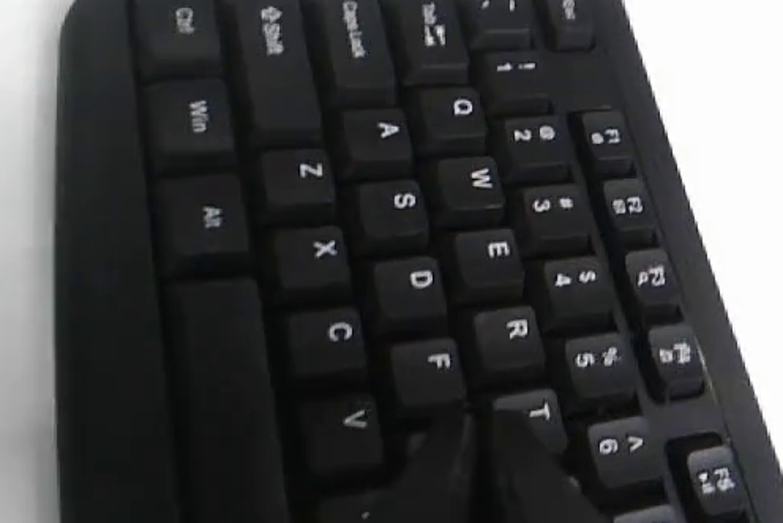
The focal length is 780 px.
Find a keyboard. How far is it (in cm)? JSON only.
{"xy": [362, 207], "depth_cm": 17.1}
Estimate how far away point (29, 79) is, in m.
0.18
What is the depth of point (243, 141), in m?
0.17
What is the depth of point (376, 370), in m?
0.16
